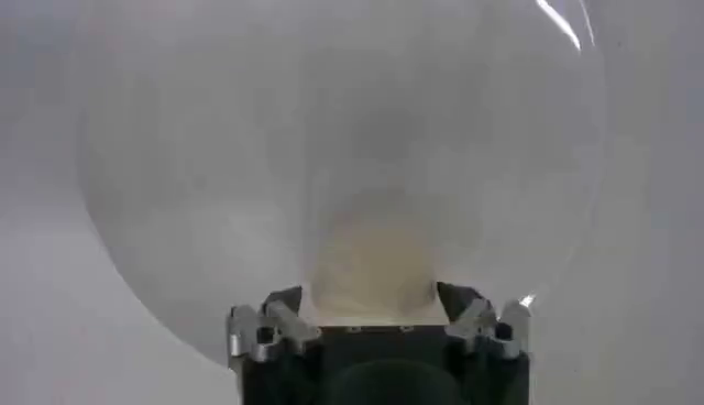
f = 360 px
How far does the camera sit from the surface at (334,66) in millimetres?

211 mm

How far from the surface at (427,199) is the surface at (123,151) in millimetres?

179 mm

For this image, is the camera closer to the surface at (89,256) or not, when compared with the surface at (651,40)? Answer yes or no.

yes

Does the camera see the surface at (605,285) at a greater distance than the surface at (487,162)? Answer yes or no.

yes

Which is nearer to the camera, would you say: the surface at (123,151) or the surface at (427,199)?

the surface at (123,151)

